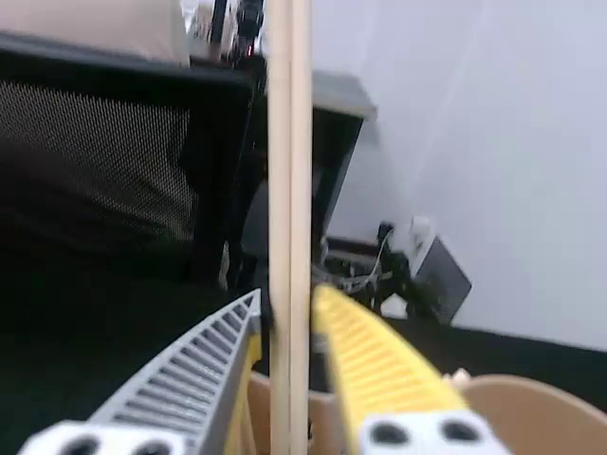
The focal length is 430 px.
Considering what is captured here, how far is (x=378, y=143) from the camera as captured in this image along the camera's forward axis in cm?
183.3

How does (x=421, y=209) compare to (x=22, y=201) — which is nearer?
(x=22, y=201)

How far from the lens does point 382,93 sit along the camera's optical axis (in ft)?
5.762

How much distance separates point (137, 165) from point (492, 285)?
3.649ft

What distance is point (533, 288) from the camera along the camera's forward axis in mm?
1068

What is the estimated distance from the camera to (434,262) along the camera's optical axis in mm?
1581

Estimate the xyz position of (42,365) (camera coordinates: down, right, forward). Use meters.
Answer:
(0.107, -0.187, 0.323)

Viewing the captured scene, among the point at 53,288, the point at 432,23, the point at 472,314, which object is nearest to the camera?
the point at 53,288

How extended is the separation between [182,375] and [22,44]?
1.003 ft

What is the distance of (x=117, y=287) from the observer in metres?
0.413

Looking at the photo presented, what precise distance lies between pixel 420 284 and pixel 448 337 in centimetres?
123.8

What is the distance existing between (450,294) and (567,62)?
0.762 metres

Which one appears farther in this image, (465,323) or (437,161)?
(437,161)

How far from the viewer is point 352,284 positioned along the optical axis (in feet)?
6.143

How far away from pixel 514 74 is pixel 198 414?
1.382 m

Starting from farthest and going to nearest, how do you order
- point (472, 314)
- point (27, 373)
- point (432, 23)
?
point (432, 23) → point (472, 314) → point (27, 373)

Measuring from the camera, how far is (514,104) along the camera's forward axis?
1.212 m

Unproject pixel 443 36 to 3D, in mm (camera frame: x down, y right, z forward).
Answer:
(-671, 542, 1567)

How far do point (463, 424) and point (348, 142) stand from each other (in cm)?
183.1

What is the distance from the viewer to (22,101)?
34.3 cm

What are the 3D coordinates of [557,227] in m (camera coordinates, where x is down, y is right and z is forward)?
(0.014, 0.615, 1.009)

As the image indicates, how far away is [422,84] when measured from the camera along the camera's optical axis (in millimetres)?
1662
